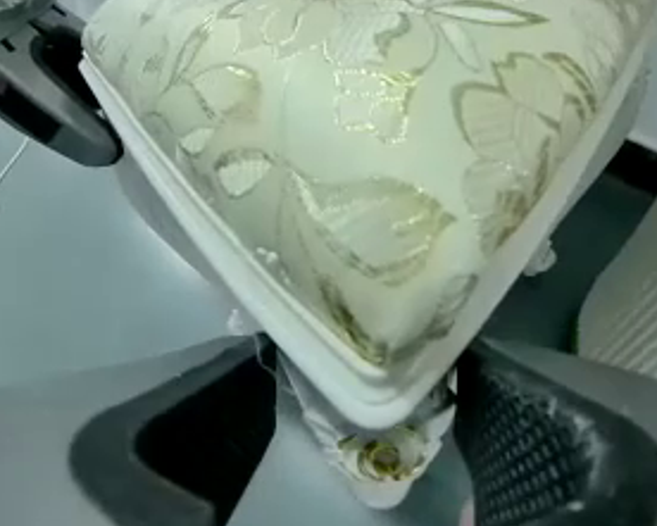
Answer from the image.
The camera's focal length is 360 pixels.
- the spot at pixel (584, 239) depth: 49.9 cm
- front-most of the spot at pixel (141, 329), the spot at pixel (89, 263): the spot at pixel (141, 329)
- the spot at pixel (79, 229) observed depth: 59.9 cm
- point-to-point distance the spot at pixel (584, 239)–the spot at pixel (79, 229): 86.5 cm
